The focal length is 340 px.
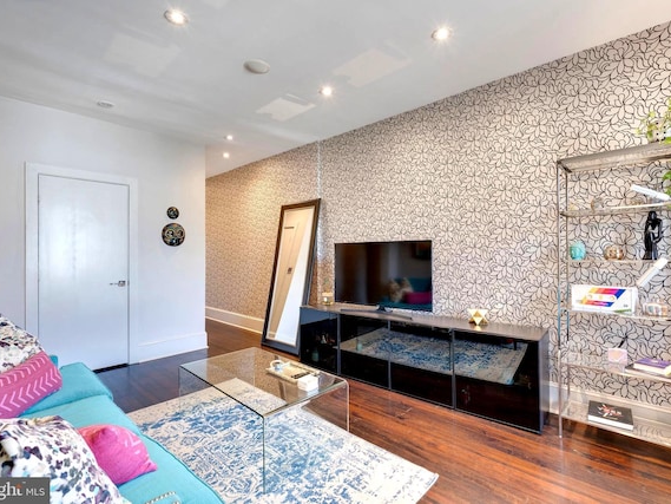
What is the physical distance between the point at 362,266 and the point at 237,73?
2.15m

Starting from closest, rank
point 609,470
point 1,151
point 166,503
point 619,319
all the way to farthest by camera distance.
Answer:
point 166,503
point 609,470
point 619,319
point 1,151

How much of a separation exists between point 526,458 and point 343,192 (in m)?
3.16

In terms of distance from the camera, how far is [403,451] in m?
2.17

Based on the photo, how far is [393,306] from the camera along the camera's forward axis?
3427 mm

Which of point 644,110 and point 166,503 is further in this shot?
point 644,110

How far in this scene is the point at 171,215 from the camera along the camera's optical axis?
14.4 feet

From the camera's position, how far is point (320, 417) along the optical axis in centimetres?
260

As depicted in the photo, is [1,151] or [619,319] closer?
[619,319]

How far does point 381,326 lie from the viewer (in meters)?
3.34

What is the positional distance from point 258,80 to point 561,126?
250cm

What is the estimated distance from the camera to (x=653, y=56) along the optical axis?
7.33 feet

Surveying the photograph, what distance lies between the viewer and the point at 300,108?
11.6 feet

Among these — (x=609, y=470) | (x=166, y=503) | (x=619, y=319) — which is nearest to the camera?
(x=166, y=503)

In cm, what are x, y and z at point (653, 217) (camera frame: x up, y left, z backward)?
(23, -210, -218)

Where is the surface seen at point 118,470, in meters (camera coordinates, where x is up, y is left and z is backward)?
(-0.76, 0.76, -1.21)

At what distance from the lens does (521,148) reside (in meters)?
2.80

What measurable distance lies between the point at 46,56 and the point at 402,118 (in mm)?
3061

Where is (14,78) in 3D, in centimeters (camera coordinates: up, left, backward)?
(147, 272, -298)

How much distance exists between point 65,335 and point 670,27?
575 centimetres

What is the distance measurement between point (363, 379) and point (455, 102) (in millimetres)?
2838

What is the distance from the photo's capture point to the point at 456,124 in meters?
3.19
